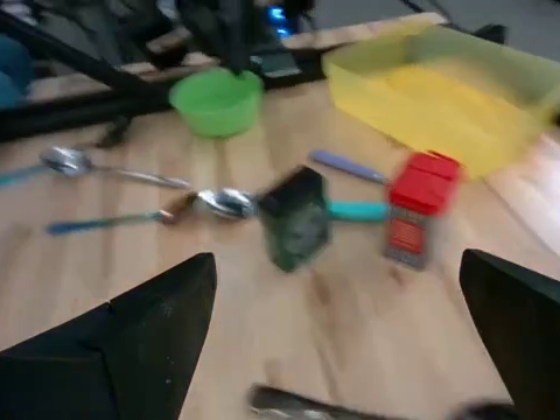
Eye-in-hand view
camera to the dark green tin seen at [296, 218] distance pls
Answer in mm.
313 millimeters

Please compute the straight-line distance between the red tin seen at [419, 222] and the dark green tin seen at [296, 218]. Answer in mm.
98 millimeters

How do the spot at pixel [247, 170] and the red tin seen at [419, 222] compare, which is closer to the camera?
the red tin seen at [419, 222]

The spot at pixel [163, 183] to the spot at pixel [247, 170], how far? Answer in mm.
100 millimeters

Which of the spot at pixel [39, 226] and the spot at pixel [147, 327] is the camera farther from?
the spot at pixel [39, 226]

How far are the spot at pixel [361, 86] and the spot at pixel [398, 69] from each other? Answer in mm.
162 millimeters

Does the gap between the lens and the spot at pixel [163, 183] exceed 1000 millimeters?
nope

